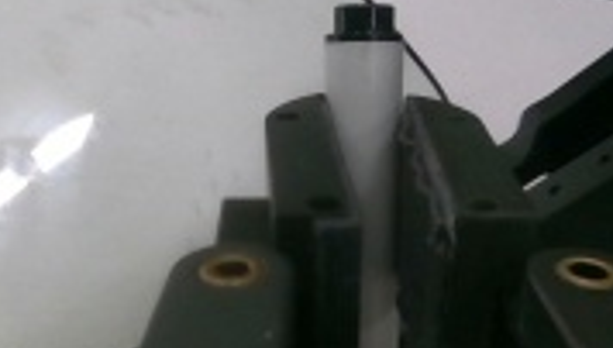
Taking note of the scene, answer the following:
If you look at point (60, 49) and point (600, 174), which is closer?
point (600, 174)

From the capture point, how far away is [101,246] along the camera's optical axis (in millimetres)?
201

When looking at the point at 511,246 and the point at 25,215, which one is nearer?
the point at 511,246

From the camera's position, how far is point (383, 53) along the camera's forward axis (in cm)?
11.0

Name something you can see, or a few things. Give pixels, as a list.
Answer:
- white marker (359, 163)

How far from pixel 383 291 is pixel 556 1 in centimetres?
37.8

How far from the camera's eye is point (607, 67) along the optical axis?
15.1 cm

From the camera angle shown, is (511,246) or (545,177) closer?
(511,246)

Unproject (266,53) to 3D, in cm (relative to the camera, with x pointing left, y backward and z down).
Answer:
(1.3, -25.7, -4.0)

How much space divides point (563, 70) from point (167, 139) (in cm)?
25.2

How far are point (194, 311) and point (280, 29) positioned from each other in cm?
20.2

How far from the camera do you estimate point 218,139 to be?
0.234 metres

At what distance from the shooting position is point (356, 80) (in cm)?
11.0

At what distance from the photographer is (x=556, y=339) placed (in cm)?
7.1

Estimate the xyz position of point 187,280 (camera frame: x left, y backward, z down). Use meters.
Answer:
(0.012, -0.078, 0.011)

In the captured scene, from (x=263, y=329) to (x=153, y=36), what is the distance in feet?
0.588

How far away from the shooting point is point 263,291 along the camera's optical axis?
7.6 cm

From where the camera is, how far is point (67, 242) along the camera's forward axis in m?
0.196
